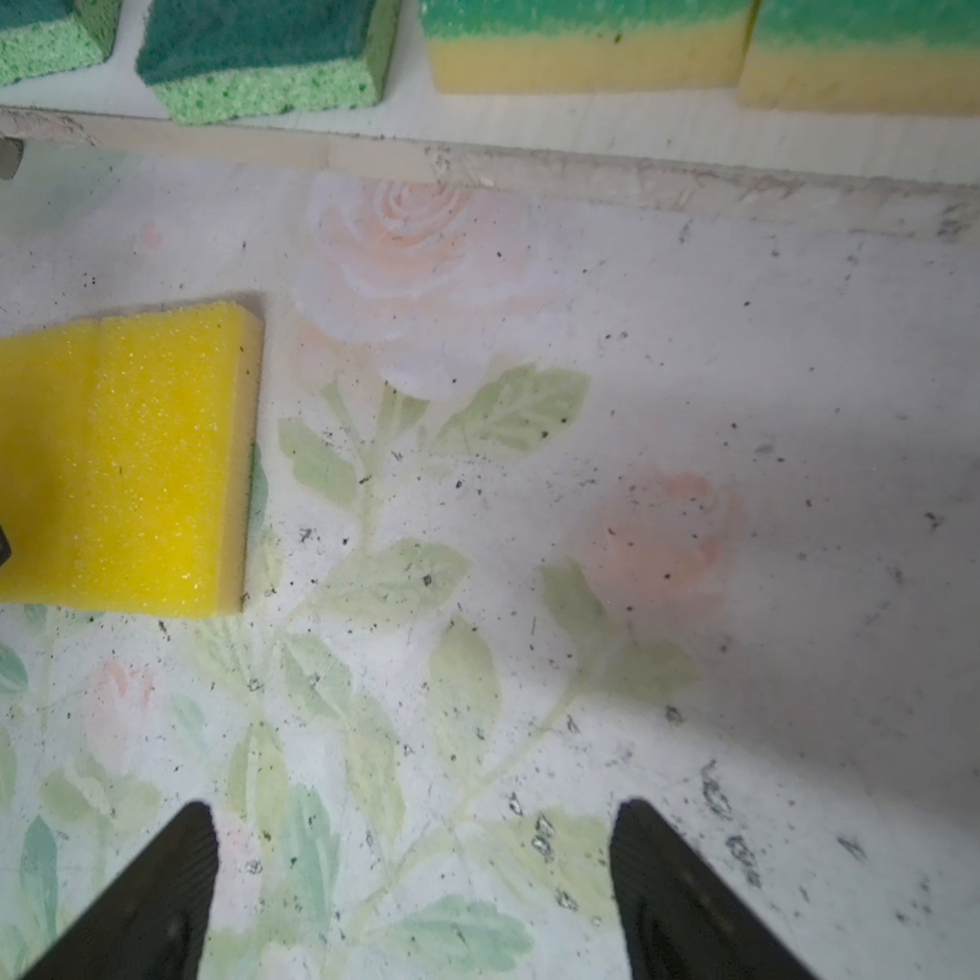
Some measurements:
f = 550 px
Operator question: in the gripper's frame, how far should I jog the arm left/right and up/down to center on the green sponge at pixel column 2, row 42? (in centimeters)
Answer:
13.5 left and 13.8 up
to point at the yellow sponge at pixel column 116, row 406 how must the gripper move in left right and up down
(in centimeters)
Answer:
12.0 left and 2.4 up
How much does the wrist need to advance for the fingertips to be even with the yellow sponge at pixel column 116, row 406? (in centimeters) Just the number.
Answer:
16.1
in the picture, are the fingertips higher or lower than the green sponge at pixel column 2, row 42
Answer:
lower
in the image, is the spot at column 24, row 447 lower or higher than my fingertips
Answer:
higher
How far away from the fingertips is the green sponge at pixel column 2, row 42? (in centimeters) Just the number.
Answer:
25.9
